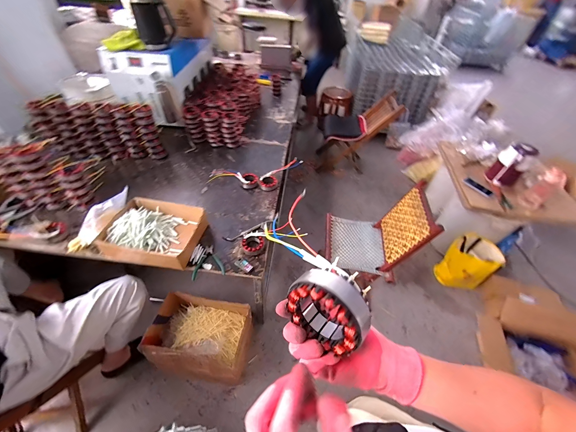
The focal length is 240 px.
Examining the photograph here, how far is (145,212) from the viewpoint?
0.964 metres

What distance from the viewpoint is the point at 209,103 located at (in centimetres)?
144.8

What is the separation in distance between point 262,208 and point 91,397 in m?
1.104

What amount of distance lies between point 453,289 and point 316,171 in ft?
4.430

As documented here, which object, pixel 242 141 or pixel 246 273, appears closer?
pixel 246 273

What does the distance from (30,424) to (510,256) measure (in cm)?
259.5

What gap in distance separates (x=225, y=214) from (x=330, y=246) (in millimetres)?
519

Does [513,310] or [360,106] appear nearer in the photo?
[513,310]

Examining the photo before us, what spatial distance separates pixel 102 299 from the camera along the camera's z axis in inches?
35.09

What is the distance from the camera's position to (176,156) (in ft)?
4.413

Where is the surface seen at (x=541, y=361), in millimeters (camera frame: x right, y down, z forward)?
(1120, 643, 1076)

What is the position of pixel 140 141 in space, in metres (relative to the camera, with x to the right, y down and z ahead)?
(-0.753, -0.381, 1.244)

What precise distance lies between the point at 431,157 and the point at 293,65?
153.4 cm

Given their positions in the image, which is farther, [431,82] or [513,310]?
[431,82]

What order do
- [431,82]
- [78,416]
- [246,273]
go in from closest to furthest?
1. [246,273]
2. [78,416]
3. [431,82]

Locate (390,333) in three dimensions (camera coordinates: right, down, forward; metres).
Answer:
(0.555, 0.639, 1.324)

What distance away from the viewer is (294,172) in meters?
2.086

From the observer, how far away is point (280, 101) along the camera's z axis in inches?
75.30

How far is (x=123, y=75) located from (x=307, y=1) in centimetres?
153.6

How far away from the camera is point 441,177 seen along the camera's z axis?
1.652 metres

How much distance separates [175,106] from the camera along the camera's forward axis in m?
1.347

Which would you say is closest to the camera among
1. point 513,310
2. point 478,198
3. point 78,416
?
point 78,416

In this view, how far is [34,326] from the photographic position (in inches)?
30.35
